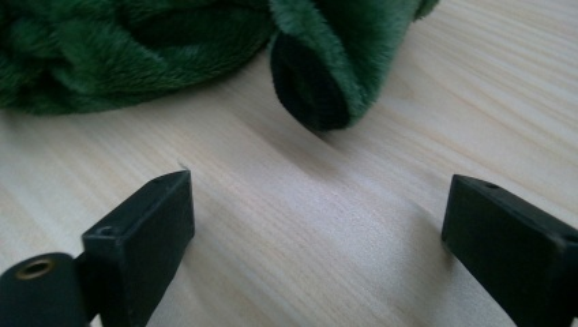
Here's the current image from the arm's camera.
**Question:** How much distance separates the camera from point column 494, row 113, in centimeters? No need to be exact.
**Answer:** 13 centimeters.

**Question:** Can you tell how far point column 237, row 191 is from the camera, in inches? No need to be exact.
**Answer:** 4 inches.

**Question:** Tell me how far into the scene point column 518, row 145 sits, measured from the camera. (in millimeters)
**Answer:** 120 millimeters.

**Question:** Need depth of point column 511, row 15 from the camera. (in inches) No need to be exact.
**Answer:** 6 inches.

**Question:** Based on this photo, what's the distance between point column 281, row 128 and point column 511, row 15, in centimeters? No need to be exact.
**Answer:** 14 centimeters.

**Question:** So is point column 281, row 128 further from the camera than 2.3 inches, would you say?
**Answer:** Yep.

